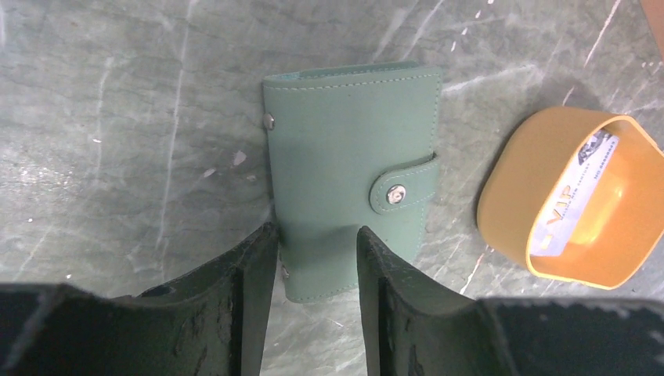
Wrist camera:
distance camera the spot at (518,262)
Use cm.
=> approximately 19.8 centimeters
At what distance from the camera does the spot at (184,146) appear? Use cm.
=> approximately 12.7 centimeters
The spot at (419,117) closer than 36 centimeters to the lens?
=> yes
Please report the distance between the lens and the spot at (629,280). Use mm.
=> approximately 418 millimeters
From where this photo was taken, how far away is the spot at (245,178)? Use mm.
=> approximately 142 millimeters
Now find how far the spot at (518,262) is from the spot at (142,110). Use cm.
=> approximately 20.6 centimeters
